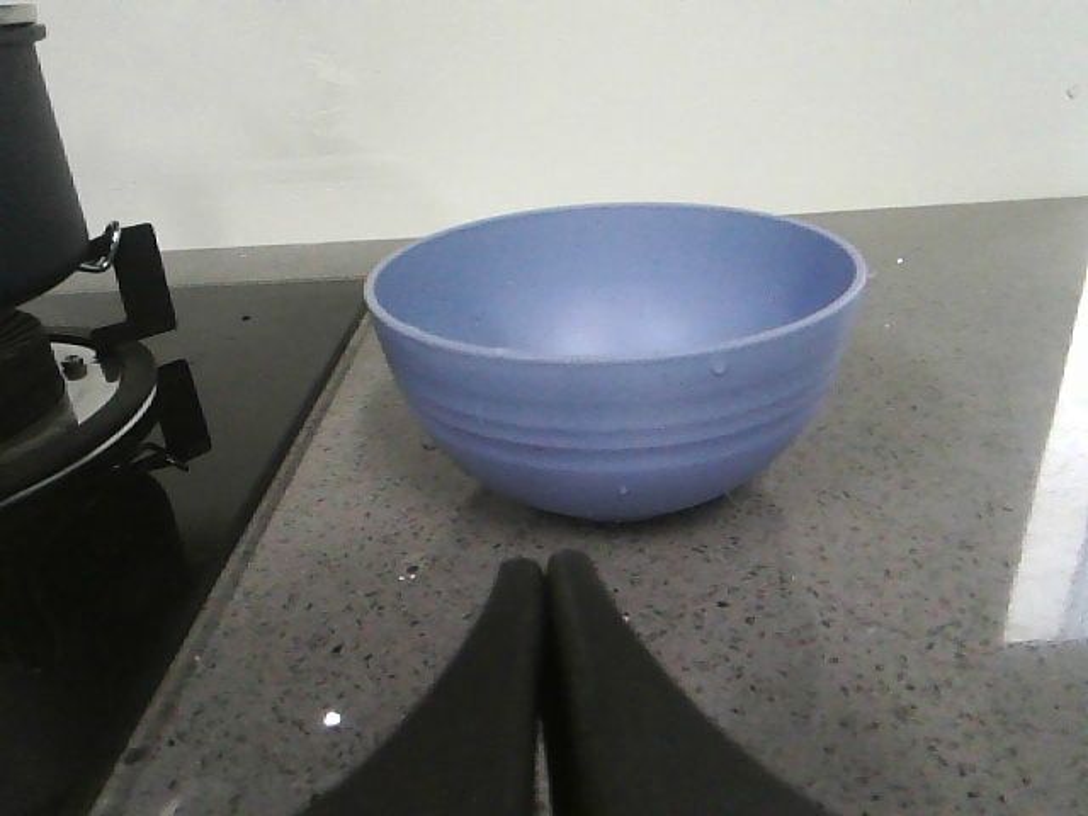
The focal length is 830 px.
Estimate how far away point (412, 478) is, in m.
0.29
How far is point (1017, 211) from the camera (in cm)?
54.7
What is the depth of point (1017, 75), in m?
0.55
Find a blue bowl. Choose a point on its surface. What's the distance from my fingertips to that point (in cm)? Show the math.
Where the fingertips would meet: pixel (555, 616), depth ~ 11.7 cm
Blue bowl: pixel (614, 361), depth ~ 19.0 cm
Forward = object depth - fingertip depth = 19.0 - 11.7 = 7.3 cm
Right of the fingertips ~ 1.4 cm
Down from the fingertips ~ -3.9 cm
Straight-line distance = sqrt(forward**2 + right**2 + down**2) = sqrt(7.3**2 + 1.4**2 + (-3.9)**2) = 8.4 cm
